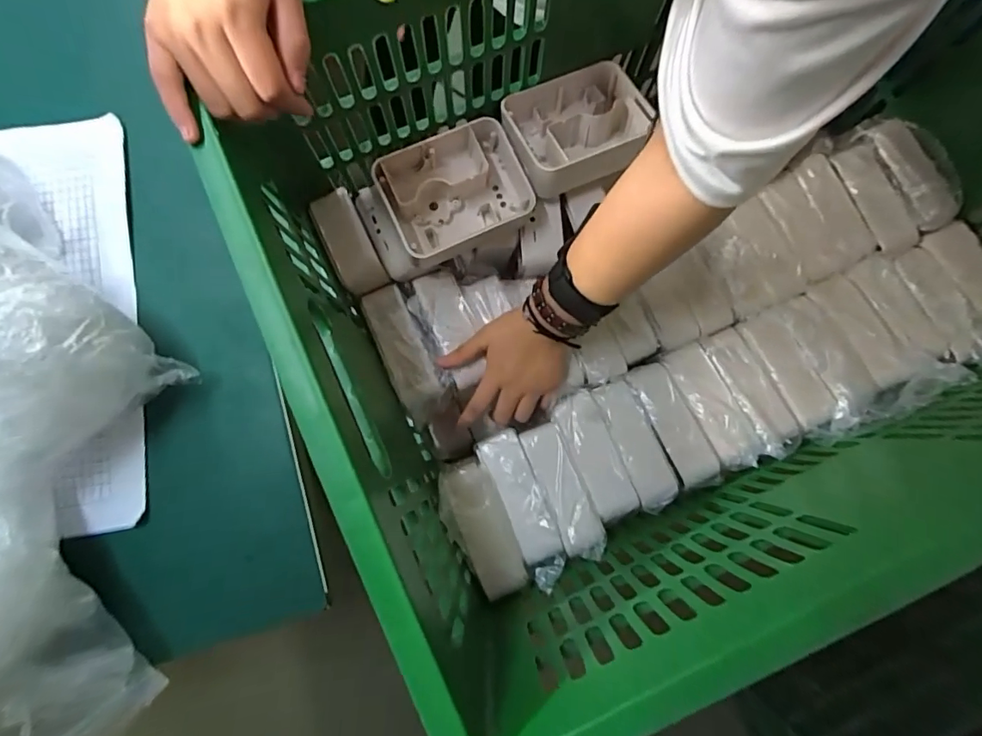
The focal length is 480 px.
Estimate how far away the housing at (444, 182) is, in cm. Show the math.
Endpoints: (391, 219), (518, 160)
Actual size ≈ 13.3 cm
Size in the image = √((518 - 391)² + (219 - 160)²) = 140 px
Distance = focal length × actual size / size in the image = 480 × 13.3 / 140 = 45.6 cm
